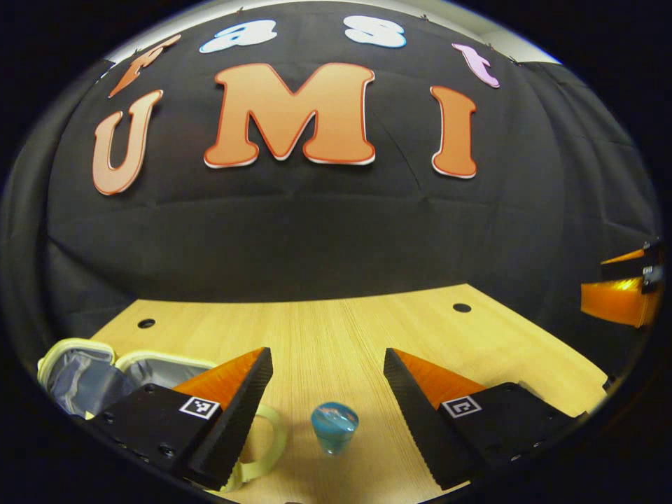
Could you tell me how far apart the wooden table near 328,328 and point 330,346 really are?
6.1 cm
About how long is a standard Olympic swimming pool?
An Olympic swimming pool is about 50 metres long.
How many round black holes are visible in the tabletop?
There are two round black holes in the tabletop.
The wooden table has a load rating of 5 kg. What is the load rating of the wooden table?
The load rating of the wooden table is 5 kg.
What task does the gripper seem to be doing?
It seems to be about to pick up the small object lying on the table between its fingers.
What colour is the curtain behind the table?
The curtain is black.
Please compare the wooden table near 328,328 and point 330,346 and say which is nearer to the camera.
point 330,346
Which is the far one, point 259,183 or point 433,219?
point 433,219
How far off is point 327,302 from whoever took this picture?
54.3 cm
